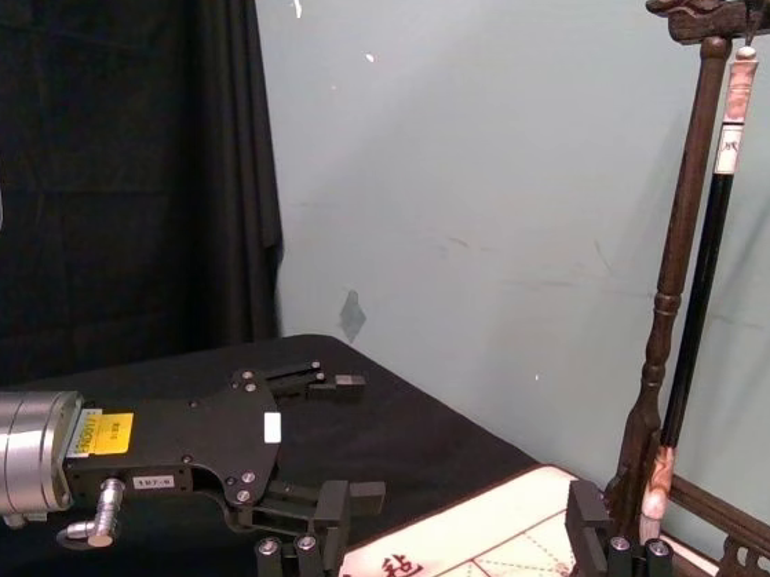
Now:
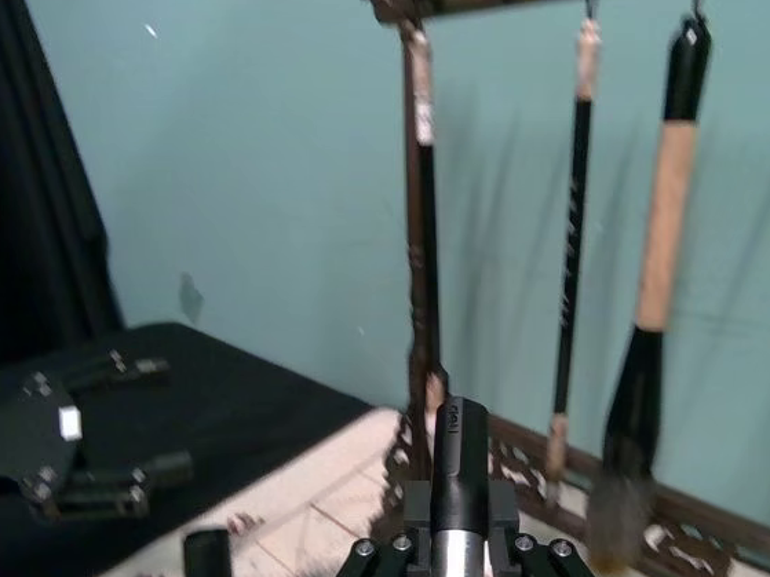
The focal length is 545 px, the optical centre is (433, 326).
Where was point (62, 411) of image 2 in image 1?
[266, 414]
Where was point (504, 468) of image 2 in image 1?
[736, 576]
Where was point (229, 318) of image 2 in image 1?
[389, 342]
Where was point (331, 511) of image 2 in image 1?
[496, 574]
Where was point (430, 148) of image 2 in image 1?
[730, 179]
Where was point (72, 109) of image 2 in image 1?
[277, 128]
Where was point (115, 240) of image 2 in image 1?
[290, 251]
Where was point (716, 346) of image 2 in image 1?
out of view
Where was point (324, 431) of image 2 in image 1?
[484, 479]
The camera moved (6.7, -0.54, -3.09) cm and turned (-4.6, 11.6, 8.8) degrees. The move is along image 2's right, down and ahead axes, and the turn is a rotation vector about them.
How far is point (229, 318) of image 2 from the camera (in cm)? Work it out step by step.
In image 1: (389, 342)
Lens distortion: small
Without the rotation = (389, 342) rotated by (4.6, -11.6, -8.8) degrees = (275, 314)
Shift in x = 275 - 229 = 46 px
Pixels from centre = 275 - 433 = -158 px
Depth = (focal length * move right - pixels from centre * move ahead) / shift = (545 * 6.7 - (-158) * (-3.09)) / 46 = (3651.5 - 488.22) / 46 = 3163.28 / 46 = 68.8 cm
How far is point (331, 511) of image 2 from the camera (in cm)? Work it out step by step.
In image 1: (496, 574)
Lens distortion: small
Without the rotation = (496, 574) rotated by (4.6, -11.6, -8.8) degrees = (418, 517)
Shift in x = 418 - 331 = 87 px
Pixels from centre = 418 - 433 = -15 px
Depth = (focal length * move right - pixels from centre * move ahead) / shift = (545 * 6.7 - (-15) * (-3.09)) / 87 = (3651.5 - 46.35) / 87 = 3605.15 / 87 = 41.4 cm
